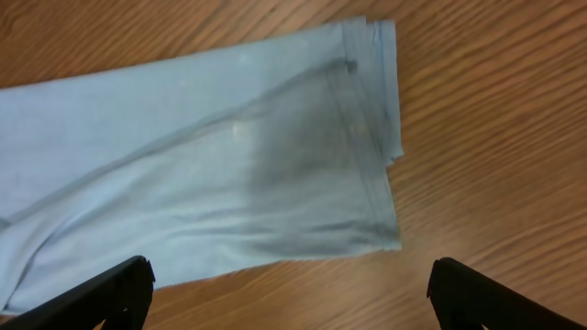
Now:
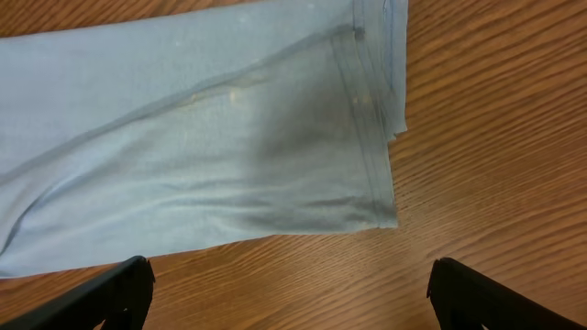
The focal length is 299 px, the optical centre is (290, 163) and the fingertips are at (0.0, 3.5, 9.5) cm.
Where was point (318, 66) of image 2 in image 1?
[315, 98]
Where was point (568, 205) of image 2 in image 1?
[570, 219]
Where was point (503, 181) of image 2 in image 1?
[503, 199]
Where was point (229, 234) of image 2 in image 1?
[237, 261]
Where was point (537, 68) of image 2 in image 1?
[524, 89]
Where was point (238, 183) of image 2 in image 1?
[243, 212]
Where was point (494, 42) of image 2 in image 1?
[481, 67]
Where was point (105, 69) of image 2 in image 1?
[115, 109]
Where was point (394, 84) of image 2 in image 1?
[389, 111]
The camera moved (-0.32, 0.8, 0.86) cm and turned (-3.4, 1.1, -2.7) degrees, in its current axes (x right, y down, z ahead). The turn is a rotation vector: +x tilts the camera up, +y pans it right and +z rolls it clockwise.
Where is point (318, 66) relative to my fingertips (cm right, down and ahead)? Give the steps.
Same point in image 1: (315, 98)
Lens distortion: small
Corrected for the turn = (315, 98) rotated by (3.4, -1.1, 2.7) degrees = (313, 80)
Shift in y = 80 - 66 = 14 px
Pixels from centre = 80 - 163 = -83 px
Depth = (focal length * move down - pixels from centre * move ahead) / shift = (299 * 0.8 - (-83) * 0.86) / 14 = (239.2 - (-71.38)) / 14 = 310.58 / 14 = 22.2 cm
Right of the camera = (x - centre x) * depth / focal length = (318 - 290) * 22.2 / 299 = 2.1 cm
Down from the camera = (y - centre y) * depth / focal length = (66 - 163) * 22.2 / 299 = -7.2 cm
From the fingertips = (right, down, depth) - fingertips = (2.1, -7.2, 22.2) - (0.0, 3.5, 9.5) = (2.1, -10.7, 12.7) cm
Between the fingers? no
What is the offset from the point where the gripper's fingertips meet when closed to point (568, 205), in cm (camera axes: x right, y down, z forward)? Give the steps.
Same point in image 1: (570, 219)
Lens distortion: small
Corrected for the turn = (570, 219) rotated by (3.4, -1.1, 2.7) degrees = (554, 213)
Shift in x = 554 - 568 = -14 px
Pixels from centre = 554 - 290 = 264 px
Depth = (focal length * move right - pixels from centre * move ahead) / shift = (299 * (-0.32) - 264 * 0.86) / (-14) = (-95.68 - 227.04) / (-14) = -322.72 / (-14) = 23.1 cm
Right of the camera ~ 21.7 cm
Down from the camera ~ 3.3 cm
From the fingertips = (right, down, depth) - fingertips = (21.7, 3.3, 23.1) - (0.0, 3.5, 9.5) = (21.7, -0.2, 13.6) cm
Between the fingers? no
